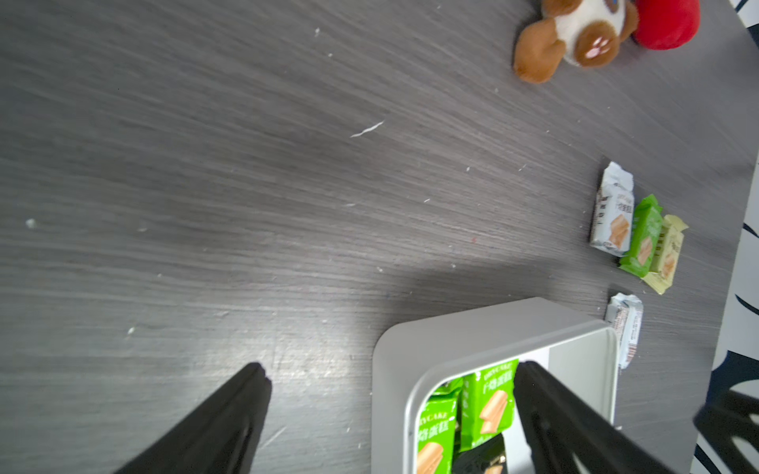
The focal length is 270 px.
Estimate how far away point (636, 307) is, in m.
0.301
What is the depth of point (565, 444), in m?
0.076
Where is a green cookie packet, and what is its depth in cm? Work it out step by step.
Location: (646, 218)
Edge pixels: (632, 273), (654, 196)
Apparent size = √((654 - 632)² + (273 - 196)²) = 80 px
Real size ≈ 8.4 cm
Depth = focal length · real size / apparent size = 270 · 8.4 / 80 = 28.4 cm
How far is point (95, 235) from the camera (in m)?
0.121
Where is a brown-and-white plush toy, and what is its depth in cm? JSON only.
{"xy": [581, 30], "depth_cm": 19.9}
